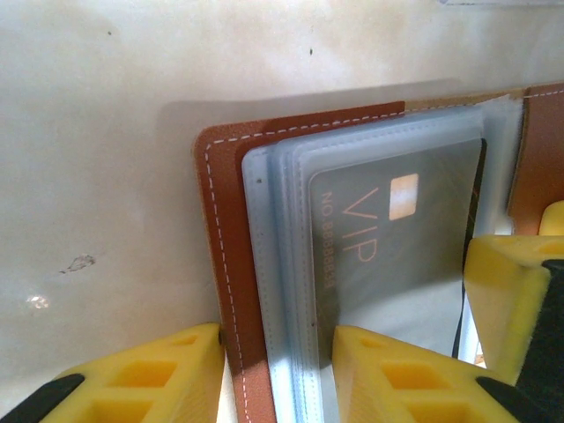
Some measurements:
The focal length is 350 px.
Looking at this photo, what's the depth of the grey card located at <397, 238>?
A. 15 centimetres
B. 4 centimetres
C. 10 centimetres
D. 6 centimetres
C
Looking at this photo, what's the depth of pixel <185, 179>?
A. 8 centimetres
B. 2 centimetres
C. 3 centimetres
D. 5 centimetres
A
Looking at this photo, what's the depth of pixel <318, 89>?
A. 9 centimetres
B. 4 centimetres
A
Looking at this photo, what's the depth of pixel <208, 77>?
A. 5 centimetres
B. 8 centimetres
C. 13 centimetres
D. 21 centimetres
B
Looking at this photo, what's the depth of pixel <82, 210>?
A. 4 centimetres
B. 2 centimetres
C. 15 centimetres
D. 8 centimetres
D
